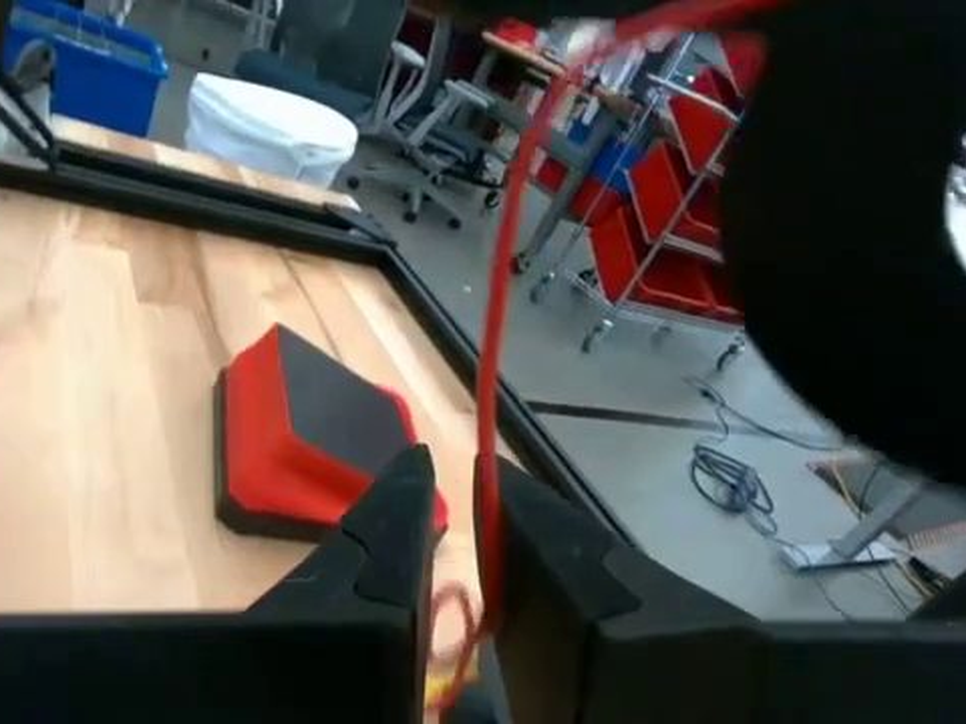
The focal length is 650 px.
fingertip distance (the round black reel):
2.4 inches
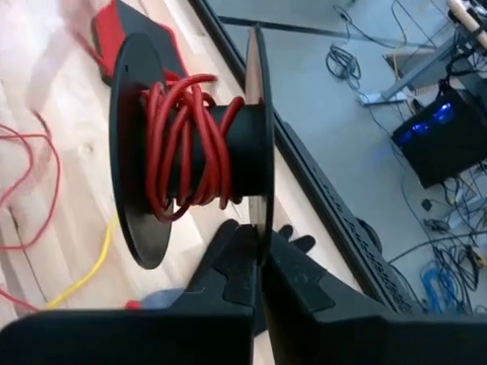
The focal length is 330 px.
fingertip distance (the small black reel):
1.3 inches
